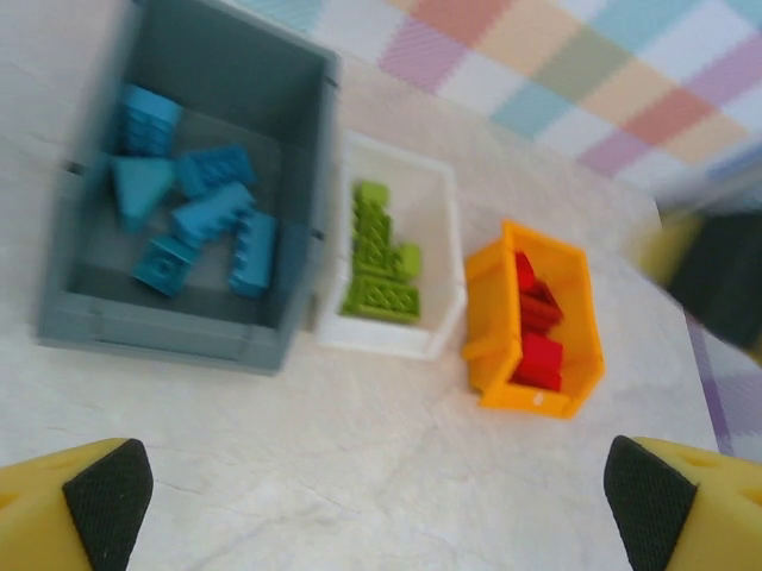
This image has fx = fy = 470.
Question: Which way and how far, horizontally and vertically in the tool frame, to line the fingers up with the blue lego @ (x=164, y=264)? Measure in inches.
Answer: Move the gripper 6.1 in left and 2.5 in down.

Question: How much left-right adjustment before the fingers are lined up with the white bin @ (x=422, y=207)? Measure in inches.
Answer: 1.9 in right, roughly.

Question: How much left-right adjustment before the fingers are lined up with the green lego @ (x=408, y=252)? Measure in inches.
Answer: 1.3 in right, roughly.

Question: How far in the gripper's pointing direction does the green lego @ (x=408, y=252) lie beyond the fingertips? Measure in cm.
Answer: About 35.0 cm.

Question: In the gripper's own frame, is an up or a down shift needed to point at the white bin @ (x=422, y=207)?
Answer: To aim directly at the white bin @ (x=422, y=207), the end effector must shift, in its own frame, down.

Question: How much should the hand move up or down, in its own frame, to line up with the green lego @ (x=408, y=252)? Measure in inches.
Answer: The gripper should go 3.7 in down.

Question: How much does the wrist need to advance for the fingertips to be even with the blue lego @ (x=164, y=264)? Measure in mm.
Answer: The blue lego @ (x=164, y=264) is 251 mm ahead.

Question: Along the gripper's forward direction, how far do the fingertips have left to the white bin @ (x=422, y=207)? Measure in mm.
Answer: Approximately 394 mm.

